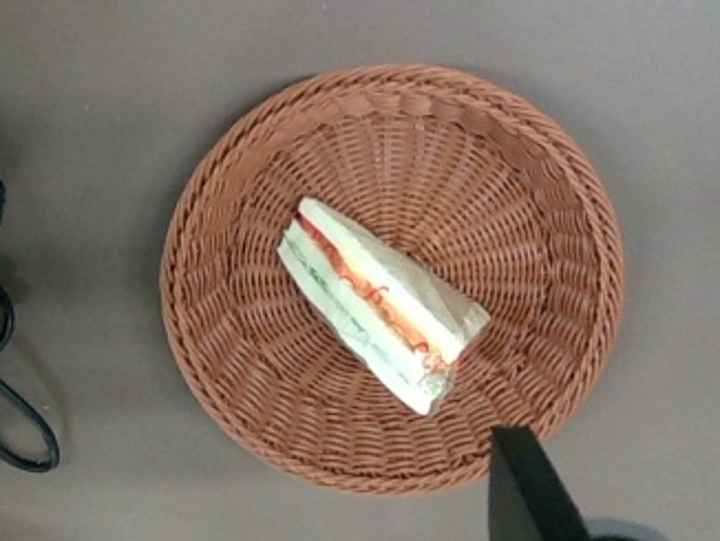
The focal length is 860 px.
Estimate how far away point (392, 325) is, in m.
0.493
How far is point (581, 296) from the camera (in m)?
0.560
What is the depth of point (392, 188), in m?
0.563
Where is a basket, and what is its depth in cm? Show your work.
Pixel: (246, 349)
Edges: (160, 279), (623, 279)
Span in pixels = 623 − 160 = 463 px
Physical span ≈ 29.2 cm
Depth = focal length × physical span ÷ span in pixels = 860 × 29.2 ÷ 463 = 54.2 cm
